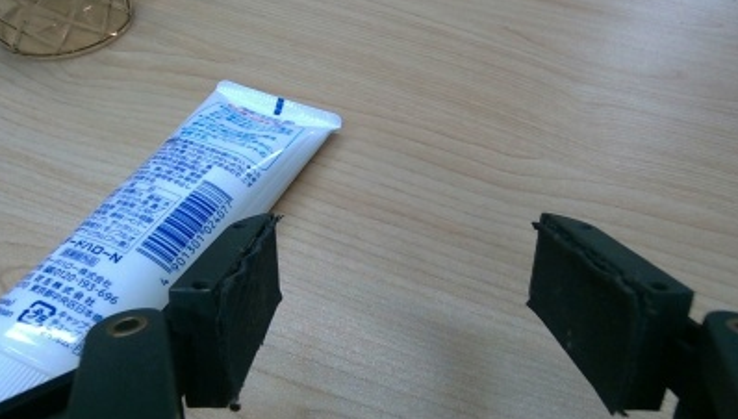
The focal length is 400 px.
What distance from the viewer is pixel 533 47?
223 mm

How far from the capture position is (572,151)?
0.592 ft

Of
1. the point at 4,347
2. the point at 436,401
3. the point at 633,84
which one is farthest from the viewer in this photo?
the point at 633,84

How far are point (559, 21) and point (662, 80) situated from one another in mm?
67

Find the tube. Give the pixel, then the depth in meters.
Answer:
(154, 228), 0.115 meters

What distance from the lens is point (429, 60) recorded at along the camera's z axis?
0.702 ft

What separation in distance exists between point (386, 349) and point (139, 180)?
0.312 ft

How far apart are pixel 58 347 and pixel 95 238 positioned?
30mm

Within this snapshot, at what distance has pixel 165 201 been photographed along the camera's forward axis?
122 mm

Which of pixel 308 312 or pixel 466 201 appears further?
pixel 466 201

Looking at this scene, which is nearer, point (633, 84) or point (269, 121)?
point (269, 121)

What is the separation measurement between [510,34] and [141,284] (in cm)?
22.3

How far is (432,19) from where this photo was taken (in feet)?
0.773

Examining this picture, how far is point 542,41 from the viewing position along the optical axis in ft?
0.746

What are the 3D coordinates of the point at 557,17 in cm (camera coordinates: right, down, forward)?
(11.3, -11.6, 24.2)

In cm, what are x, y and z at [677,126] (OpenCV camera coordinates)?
(14.8, -4.0, 19.2)

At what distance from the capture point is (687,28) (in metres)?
0.240

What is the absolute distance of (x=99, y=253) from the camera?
10.7cm
